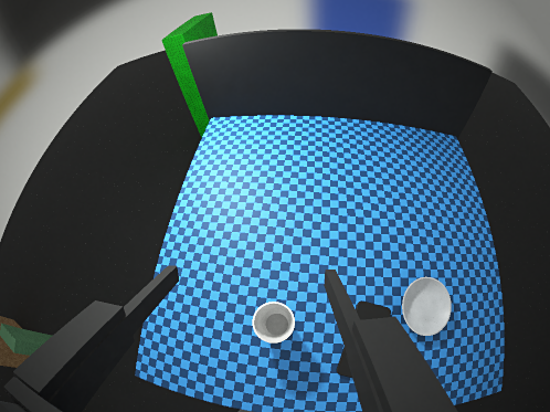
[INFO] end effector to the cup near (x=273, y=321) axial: 0.274 m
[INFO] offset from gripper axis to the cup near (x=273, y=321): right by 0.004 m, down by 0.234 m
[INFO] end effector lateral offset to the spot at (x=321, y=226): right by 0.110 m
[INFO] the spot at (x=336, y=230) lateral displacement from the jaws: right by 0.142 m
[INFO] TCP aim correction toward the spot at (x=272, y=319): right by 0.001 m, down by 0.230 m
